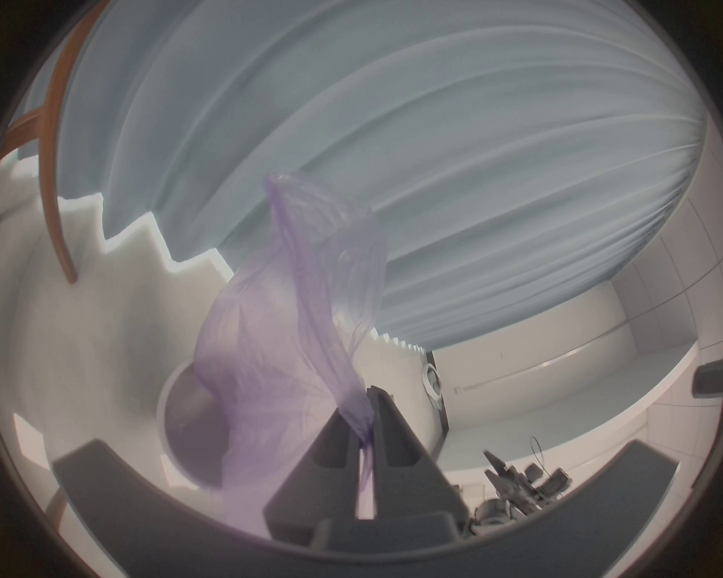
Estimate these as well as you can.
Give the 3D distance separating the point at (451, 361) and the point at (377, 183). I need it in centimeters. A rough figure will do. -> 232
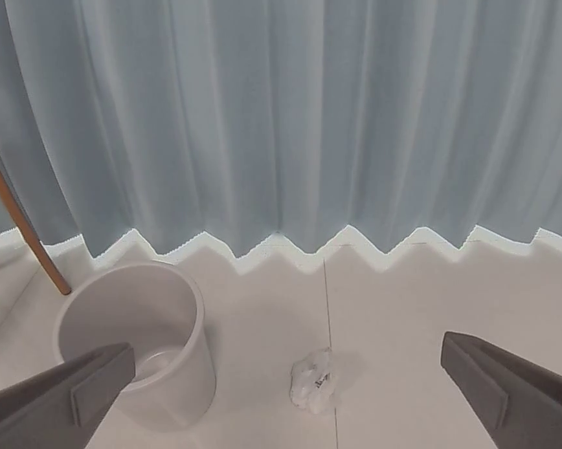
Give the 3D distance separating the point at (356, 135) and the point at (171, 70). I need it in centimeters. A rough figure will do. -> 42
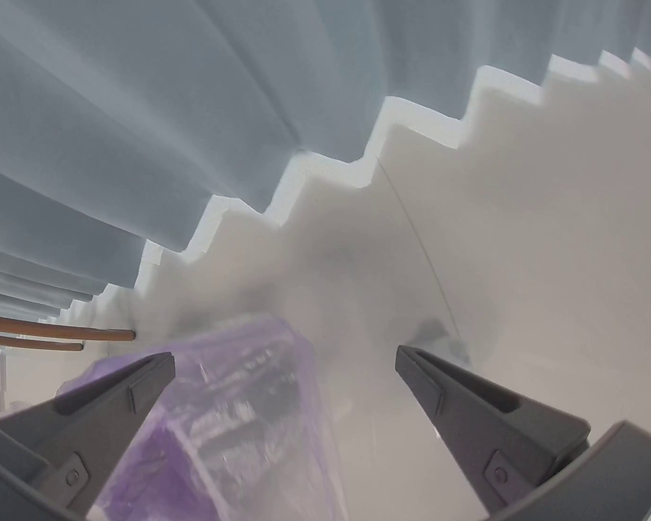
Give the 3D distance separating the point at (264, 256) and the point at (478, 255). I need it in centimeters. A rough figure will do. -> 32
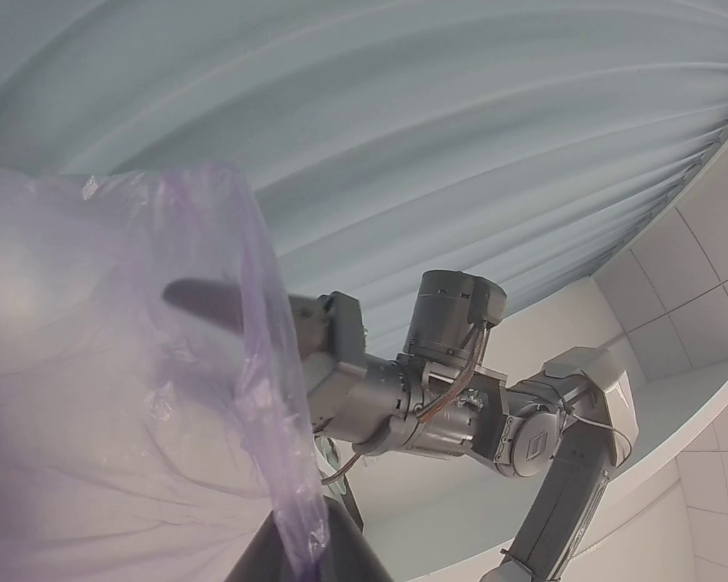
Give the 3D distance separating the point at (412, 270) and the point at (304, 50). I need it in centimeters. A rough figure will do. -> 74
